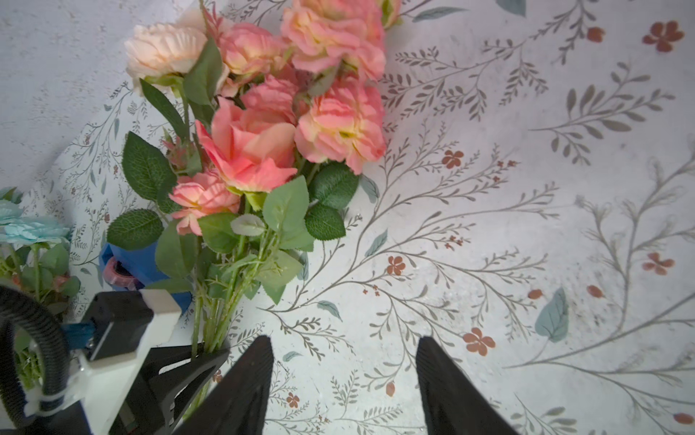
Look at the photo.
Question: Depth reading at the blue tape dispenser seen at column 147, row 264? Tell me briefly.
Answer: About 28.6 cm from the camera.

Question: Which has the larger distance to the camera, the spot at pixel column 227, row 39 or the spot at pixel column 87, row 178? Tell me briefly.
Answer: My answer is the spot at pixel column 87, row 178.

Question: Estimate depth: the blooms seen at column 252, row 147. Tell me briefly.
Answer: 16.1 cm.

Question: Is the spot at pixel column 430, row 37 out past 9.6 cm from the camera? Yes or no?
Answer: Yes

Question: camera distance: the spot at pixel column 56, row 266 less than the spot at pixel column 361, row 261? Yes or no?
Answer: No

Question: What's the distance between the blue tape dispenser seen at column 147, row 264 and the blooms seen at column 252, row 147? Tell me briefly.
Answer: About 23.4 cm, straight-line.

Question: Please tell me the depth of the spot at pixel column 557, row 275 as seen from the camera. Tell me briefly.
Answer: Maybe 15.9 cm.

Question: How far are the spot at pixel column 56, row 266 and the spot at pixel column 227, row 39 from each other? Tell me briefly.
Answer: They're about 52.6 cm apart.

